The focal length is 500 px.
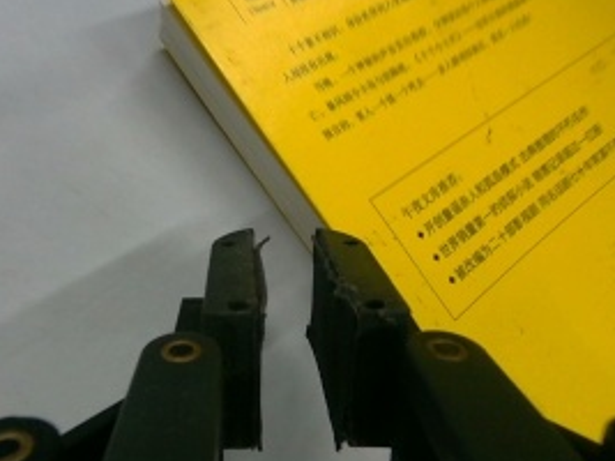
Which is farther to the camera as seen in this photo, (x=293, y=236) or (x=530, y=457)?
(x=293, y=236)

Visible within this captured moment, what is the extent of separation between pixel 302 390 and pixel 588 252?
0.346 ft

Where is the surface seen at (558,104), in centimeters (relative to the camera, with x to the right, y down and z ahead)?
(8.2, -4.1, 17.5)

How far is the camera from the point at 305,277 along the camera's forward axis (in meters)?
0.119

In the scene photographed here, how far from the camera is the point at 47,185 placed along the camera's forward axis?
110 mm

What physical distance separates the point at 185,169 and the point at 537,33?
0.131 meters

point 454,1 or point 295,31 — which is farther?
point 454,1

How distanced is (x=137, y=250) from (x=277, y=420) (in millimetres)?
50

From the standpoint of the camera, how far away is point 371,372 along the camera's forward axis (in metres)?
0.071

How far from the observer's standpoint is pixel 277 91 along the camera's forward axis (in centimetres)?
10.7

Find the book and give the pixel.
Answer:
(496, 132)

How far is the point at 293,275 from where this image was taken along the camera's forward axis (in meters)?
0.118

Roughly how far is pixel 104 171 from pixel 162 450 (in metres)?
0.088

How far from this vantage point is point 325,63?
113mm

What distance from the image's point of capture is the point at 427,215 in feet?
0.372

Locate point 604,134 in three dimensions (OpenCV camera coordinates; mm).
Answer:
(99, -32, 182)

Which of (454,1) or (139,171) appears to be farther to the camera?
(454,1)

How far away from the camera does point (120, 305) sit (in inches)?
4.16
